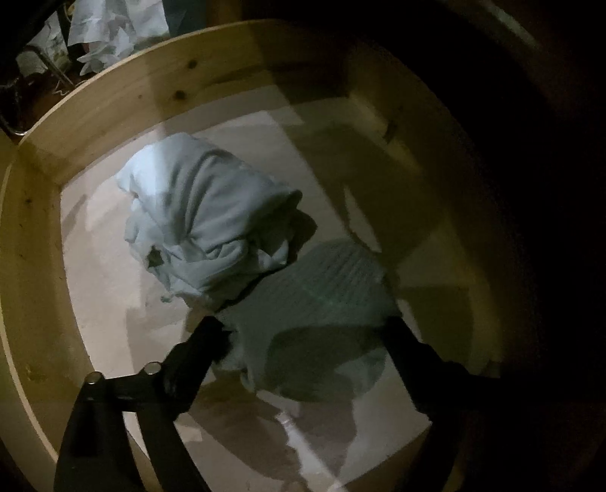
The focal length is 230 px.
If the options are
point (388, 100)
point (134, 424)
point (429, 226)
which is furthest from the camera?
point (429, 226)

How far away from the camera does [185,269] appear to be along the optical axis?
0.10m

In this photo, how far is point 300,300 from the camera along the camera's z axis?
11.0cm

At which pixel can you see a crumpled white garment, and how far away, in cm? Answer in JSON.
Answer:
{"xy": [204, 226], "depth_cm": 10.5}

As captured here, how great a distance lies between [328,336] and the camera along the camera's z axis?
106 mm

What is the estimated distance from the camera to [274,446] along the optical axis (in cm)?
11.9

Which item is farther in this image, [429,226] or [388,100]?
[429,226]

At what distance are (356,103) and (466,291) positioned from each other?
20.3 cm

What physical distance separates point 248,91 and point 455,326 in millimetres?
267

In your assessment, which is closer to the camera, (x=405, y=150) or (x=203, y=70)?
(x=203, y=70)

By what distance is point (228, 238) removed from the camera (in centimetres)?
10.6

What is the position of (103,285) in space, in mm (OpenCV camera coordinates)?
(-144, 21, 122)

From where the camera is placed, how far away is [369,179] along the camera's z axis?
18.0 cm

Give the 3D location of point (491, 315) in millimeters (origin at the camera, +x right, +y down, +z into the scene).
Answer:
(166, 51, 151)

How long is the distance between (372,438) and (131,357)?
18.2 centimetres

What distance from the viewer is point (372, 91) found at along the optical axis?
0.16 metres

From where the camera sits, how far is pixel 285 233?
129mm

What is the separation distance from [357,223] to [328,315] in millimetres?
85
